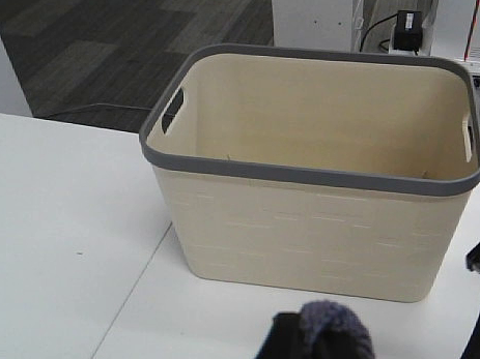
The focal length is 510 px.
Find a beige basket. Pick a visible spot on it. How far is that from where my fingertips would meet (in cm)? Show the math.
Where the fingertips would meet: pixel (302, 348), depth ~ 12.1 cm
Beige basket: pixel (315, 175), depth ~ 50.5 cm
Ahead = object depth - fingertip depth = 50.5 - 12.1 = 38.4 cm
Right of the fingertips ~ 1.3 cm
Down from the fingertips ~ -7.0 cm
Distance = sqrt(ahead**2 + right**2 + down**2) = sqrt(38.4**2 + 1.3**2 + (-7.0)**2) = 39.1 cm
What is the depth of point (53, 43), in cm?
263.0
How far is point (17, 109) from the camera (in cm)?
137.2
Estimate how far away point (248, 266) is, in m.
0.626
